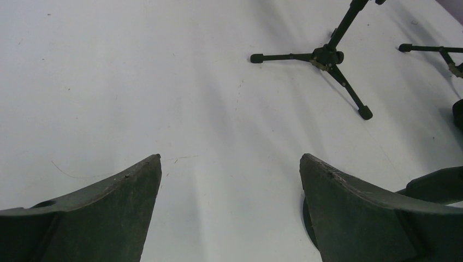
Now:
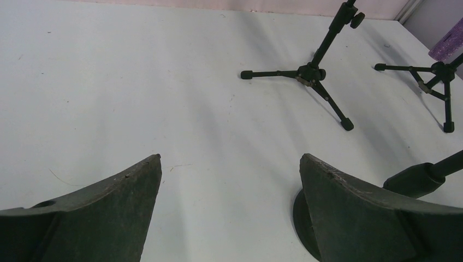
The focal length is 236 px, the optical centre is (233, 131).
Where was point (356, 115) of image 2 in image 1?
[375, 102]
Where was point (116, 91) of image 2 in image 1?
[119, 77]
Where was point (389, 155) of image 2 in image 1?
[410, 147]
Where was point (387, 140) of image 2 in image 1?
[409, 130]
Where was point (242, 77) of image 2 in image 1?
[251, 61]
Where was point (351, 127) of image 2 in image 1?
[370, 116]
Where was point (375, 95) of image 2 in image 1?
[398, 79]
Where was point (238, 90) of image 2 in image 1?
[248, 75]
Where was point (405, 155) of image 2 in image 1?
[429, 146]
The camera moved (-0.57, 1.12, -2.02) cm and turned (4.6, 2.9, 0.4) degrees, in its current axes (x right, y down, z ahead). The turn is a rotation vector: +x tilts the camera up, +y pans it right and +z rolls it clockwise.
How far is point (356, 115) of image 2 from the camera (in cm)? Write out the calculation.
In image 1: (375, 102)
Lens distortion: small
Without the rotation = (375, 102) rotated by (-4.6, -2.9, -0.4) degrees = (358, 121)
Disparity in y = 121 - 115 = 6 px, too small to triangulate
Depth by eye ≈ 43.3 cm
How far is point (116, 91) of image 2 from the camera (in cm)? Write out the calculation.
In image 1: (119, 77)
Lens distortion: small
Without the rotation = (119, 77) rotated by (-4.6, -2.9, -0.4) degrees = (105, 96)
Disparity in x = 105 - 116 = -11 px
Pixels from centre = 105 - 233 = -128 px
Depth = (focal length * move right - pixels from centre * move ahead) / disparity = (236 * (-0.57) - (-128) * (-2.02)) / (-11) = (-134.52 - 258.56) / (-11) = -393.08 / (-11) = 35.7 cm
